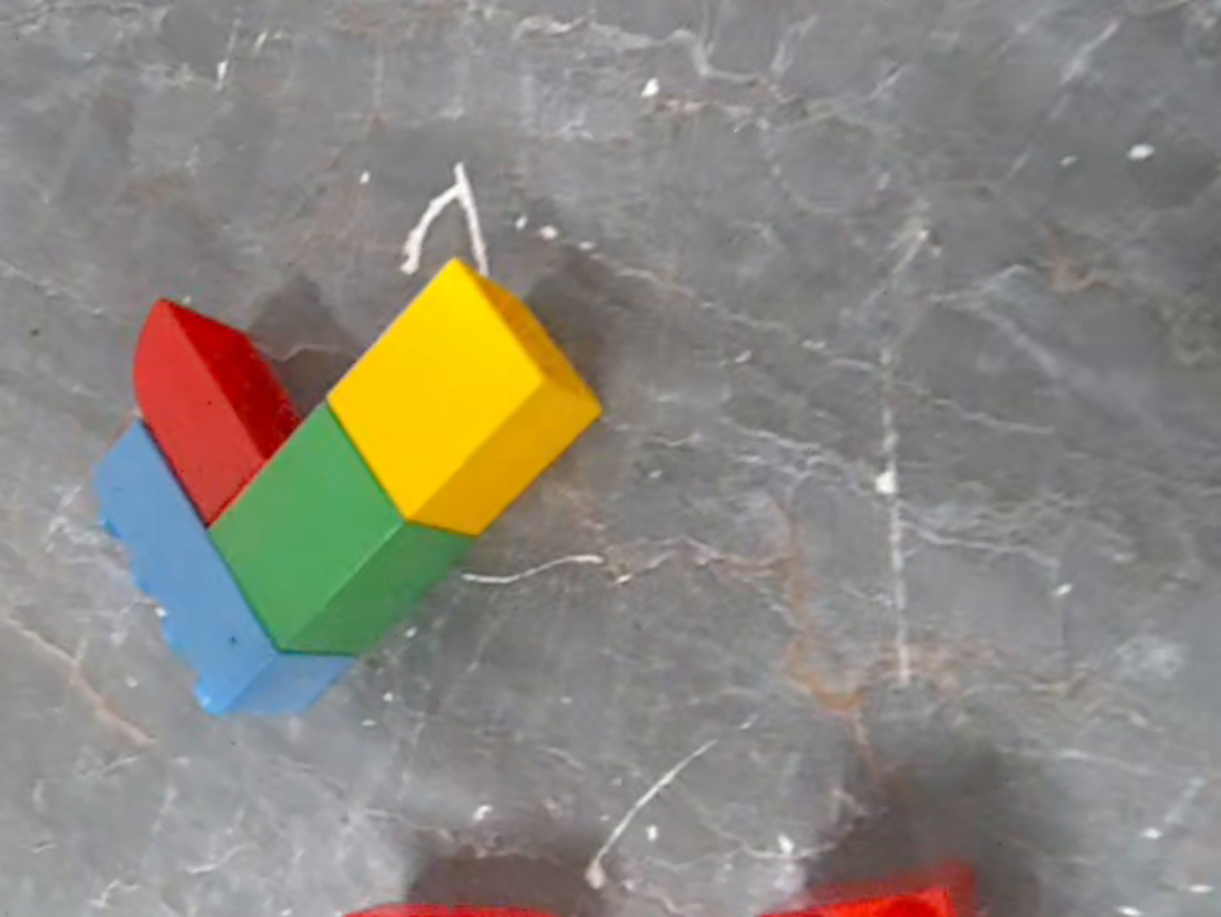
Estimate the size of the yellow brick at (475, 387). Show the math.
Physical size: about 4.2 cm
Opposite edges: (380, 483), (539, 324)
Size in the image = sqrt((539 - 380)^2 + (483 - 324)^2) = 225 px
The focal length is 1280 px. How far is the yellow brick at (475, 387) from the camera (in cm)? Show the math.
Distance from the camera = focal length * physical size / size in the image = 1280 * 4.2 / 225 = 23.9 cm
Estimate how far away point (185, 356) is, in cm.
27.9
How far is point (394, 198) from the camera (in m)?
0.293
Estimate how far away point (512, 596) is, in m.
0.276
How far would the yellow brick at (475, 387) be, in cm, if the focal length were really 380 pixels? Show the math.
Distance from the camera = focal length * physical size / size in the image = 380 * 4.2 / 225 = 7.1 cm
